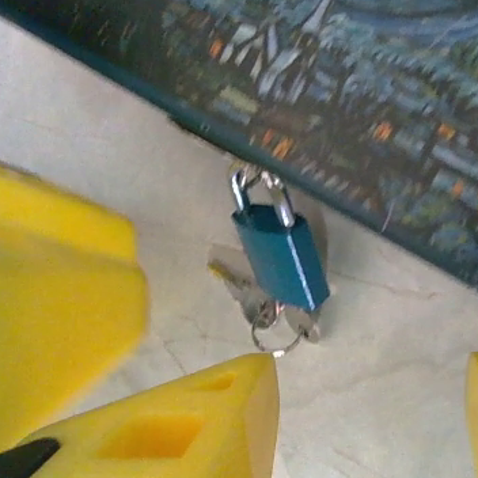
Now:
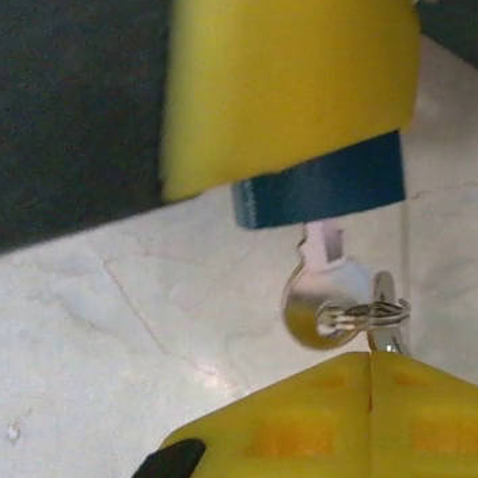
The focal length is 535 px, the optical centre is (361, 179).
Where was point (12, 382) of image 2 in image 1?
hidden
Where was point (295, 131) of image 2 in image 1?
moved
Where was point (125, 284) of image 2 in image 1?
[183, 362]
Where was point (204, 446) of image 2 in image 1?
on the gripper
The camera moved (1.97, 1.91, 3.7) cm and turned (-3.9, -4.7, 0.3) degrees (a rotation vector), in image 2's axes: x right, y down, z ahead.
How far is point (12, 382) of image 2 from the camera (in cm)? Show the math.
In image 1: hidden, so can't triangulate
Depth ≈ 14.8 cm
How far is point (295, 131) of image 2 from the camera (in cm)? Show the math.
In image 1: it moved, so can't triangulate
Depth ≈ 5.0 cm
